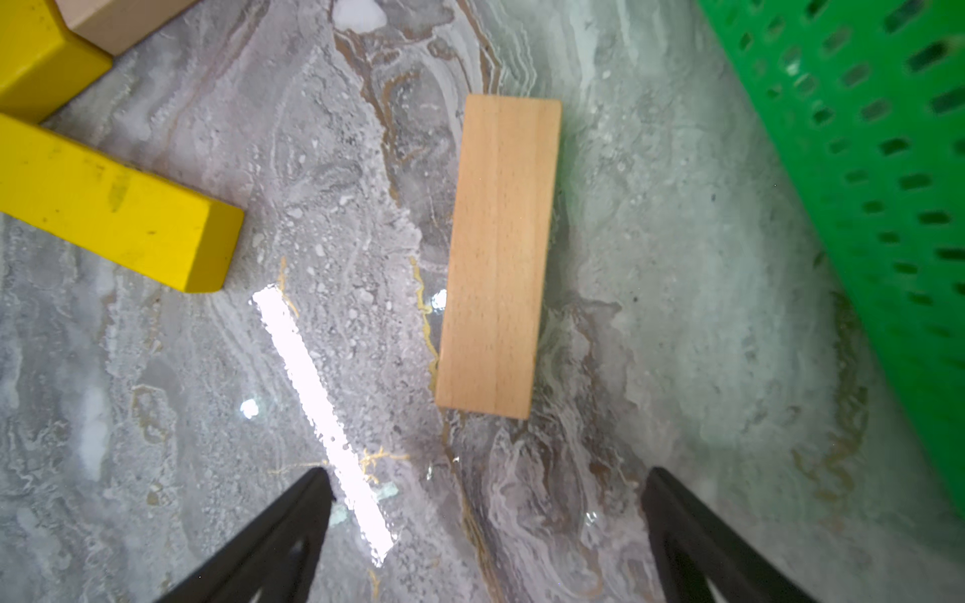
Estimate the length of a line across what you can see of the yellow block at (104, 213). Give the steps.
Actual size ≈ 2.9 cm
Opposite edges: (90, 250), (124, 166)
Size in pixels = sqrt((124 - 90)^2 + (250 - 166)^2) = 91 px
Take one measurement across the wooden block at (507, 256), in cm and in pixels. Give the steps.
Actual size ≈ 2.8 cm
Opposite edges: (451, 250), (545, 260)
Size in pixels = sqrt((545 - 451)^2 + (260 - 250)^2) = 95 px
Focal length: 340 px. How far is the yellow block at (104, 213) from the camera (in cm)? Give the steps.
Depth = focal length * actual size / size in pixels = 340 * 2.9 / 91 = 10.8 cm
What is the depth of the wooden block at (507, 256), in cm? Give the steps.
Depth = focal length * actual size / size in pixels = 340 * 2.8 / 95 = 10.0 cm
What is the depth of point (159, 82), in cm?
12.6
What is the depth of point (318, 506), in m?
0.091
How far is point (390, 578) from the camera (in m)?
0.120
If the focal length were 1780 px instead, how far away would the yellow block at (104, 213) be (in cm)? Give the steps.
Depth = focal length * actual size / size in pixels = 1780 * 2.9 / 91 = 56.7 cm
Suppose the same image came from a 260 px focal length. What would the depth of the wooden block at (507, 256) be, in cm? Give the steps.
Depth = focal length * actual size / size in pixels = 260 * 2.8 / 95 = 7.7 cm
